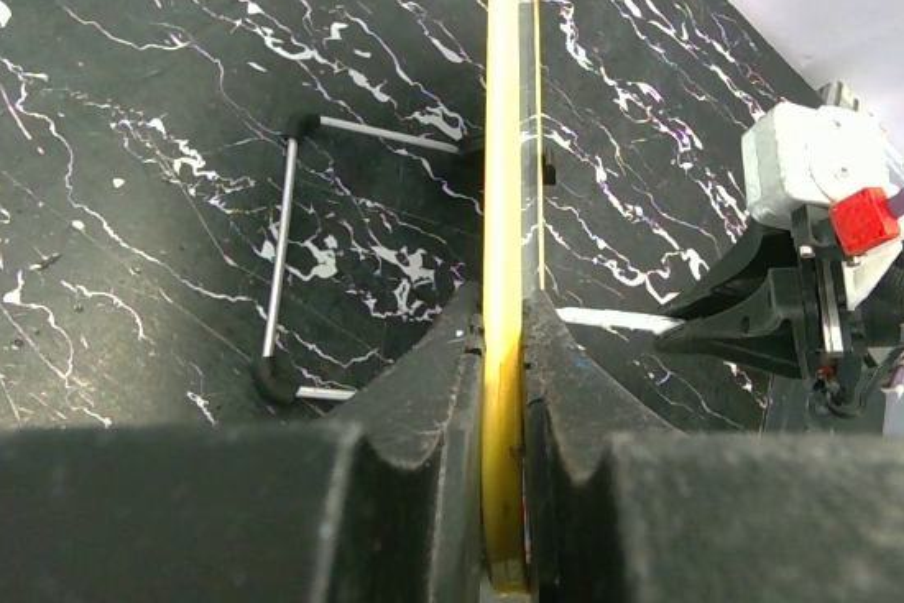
Centering the tool tip on the whiteboard located at (507,61) calls for a sideways translation of 0.1 centimetres right.
Counting only the direction the gripper points, the whiteboard located at (507,61) is ahead of the jaw tips by 3.0 centimetres.
